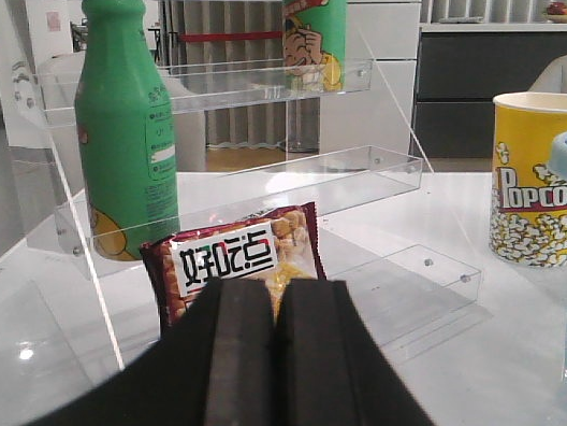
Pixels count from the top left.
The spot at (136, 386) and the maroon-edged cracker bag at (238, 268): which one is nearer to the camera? The spot at (136, 386).
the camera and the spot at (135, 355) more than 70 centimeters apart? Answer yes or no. No.
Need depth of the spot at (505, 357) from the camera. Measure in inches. Approx. 17.5 inches.
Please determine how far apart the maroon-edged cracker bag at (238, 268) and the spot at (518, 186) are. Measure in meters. Approx. 0.347 meters.
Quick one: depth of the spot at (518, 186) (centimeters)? Approx. 56.7 centimeters.
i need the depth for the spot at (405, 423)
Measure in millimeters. Approx. 74 millimeters.
